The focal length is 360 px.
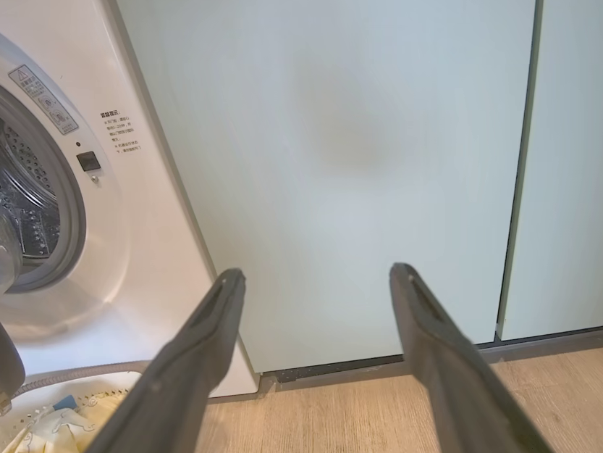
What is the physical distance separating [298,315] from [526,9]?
0.469 metres

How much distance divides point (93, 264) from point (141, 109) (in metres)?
0.256

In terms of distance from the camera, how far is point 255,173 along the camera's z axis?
0.429 m

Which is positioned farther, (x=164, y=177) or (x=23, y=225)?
(x=23, y=225)

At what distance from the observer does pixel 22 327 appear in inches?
22.93

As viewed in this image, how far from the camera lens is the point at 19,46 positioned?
14.28 inches

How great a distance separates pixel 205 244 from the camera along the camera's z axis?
1.612 ft

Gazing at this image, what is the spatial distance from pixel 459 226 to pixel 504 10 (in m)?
0.249

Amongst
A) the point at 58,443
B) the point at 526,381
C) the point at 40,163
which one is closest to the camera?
the point at 40,163

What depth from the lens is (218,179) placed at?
0.434 meters

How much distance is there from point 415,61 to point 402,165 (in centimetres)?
11.5

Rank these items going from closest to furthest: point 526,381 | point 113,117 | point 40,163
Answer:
point 113,117
point 40,163
point 526,381

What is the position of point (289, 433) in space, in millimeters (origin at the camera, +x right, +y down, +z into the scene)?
(-19, 349, 591)

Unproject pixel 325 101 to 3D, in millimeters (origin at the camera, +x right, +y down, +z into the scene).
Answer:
(26, -136, 387)

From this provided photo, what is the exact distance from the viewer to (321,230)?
469 mm

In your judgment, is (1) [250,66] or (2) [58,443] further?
(2) [58,443]

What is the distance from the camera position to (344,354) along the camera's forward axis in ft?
1.935

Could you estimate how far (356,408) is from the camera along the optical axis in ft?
1.995

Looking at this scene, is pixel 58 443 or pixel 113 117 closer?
pixel 113 117

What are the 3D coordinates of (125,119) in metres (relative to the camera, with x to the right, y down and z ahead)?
(-0.193, -0.117, 0.398)

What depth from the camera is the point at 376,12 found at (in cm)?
34.5

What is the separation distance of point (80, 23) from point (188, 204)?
21.4 cm

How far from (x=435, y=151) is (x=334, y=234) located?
0.163 m
